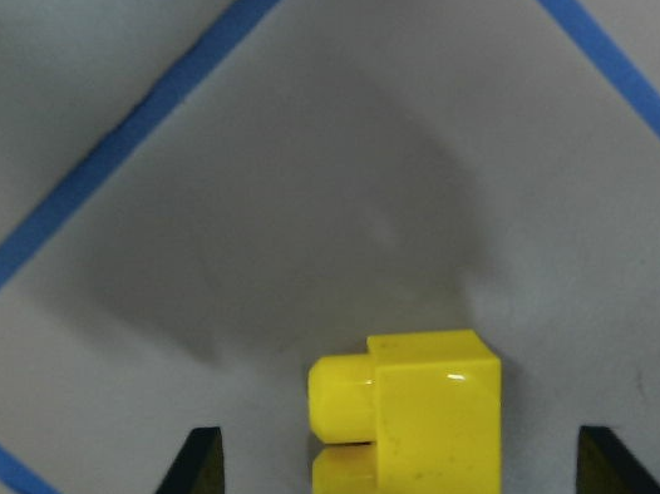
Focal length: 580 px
Input: In this picture, how far from the camera is the block at x=412, y=426?
Output: approx. 17.6 cm
Input: Please tell me the depth of the surface at x=351, y=492 as seen from the camera.
Output: approx. 18.4 cm
Input: Judge whether the surface at x=359, y=223 lies more than 30 cm away from the camera. (yes/no)
Output: no
